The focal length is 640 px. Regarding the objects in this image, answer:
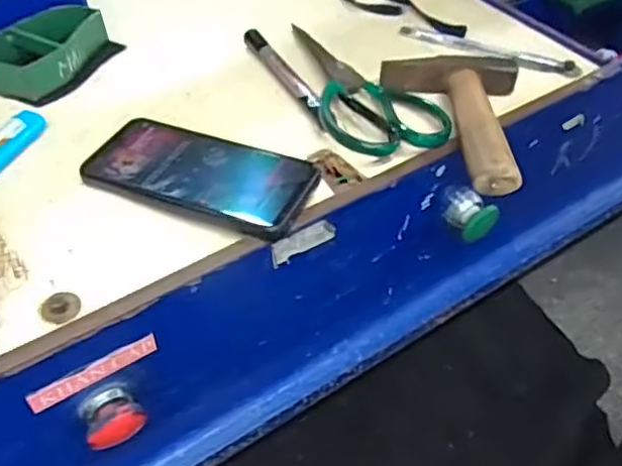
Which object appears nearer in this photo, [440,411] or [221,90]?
[221,90]

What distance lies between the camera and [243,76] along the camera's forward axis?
551 mm

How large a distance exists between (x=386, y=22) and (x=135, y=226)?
1.082 feet

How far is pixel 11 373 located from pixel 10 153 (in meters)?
0.18

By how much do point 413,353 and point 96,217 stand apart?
39.0 cm

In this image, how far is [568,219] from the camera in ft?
2.29

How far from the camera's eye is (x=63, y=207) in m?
0.44

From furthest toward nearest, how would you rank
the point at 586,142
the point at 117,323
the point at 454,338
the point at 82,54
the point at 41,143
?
the point at 454,338 → the point at 586,142 → the point at 82,54 → the point at 41,143 → the point at 117,323

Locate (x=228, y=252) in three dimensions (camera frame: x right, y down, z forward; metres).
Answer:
(-0.052, 0.012, 0.399)

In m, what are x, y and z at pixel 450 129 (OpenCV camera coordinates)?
(0.108, -0.080, 0.492)

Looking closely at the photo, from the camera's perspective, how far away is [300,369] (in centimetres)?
56.7

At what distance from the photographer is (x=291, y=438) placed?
24.95 inches

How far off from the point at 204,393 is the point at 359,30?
0.36m

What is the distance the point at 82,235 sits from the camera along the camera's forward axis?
422mm

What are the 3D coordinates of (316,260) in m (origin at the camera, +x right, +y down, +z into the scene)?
(0.004, 0.020, 0.468)

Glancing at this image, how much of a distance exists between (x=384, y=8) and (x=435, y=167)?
226mm

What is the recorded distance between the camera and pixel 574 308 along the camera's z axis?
2.460ft

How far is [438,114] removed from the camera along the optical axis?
19.69 inches

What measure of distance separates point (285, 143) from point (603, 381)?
41.0cm

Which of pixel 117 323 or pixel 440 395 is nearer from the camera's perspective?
pixel 117 323

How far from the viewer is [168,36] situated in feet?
1.93

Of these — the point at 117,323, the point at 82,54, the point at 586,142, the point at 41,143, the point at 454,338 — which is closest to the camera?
the point at 117,323

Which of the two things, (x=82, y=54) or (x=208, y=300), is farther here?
(x=82, y=54)
